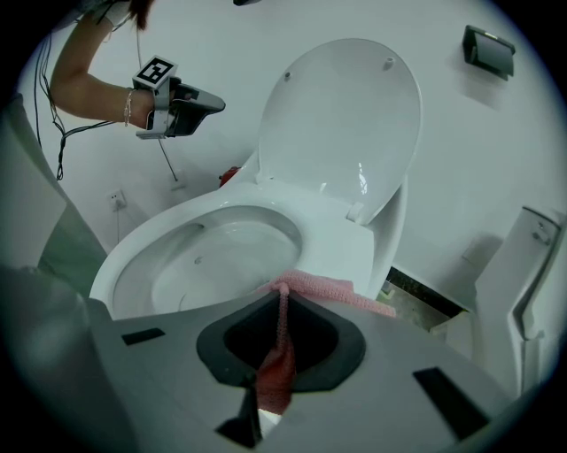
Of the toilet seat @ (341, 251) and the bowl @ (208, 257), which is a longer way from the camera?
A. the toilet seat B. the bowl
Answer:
B
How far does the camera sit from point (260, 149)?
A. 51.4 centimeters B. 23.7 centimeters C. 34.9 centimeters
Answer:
C
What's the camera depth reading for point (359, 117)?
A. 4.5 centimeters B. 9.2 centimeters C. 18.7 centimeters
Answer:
C
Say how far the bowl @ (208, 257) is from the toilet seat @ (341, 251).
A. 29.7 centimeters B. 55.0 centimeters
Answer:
A
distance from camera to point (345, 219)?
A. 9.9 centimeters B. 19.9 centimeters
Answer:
B
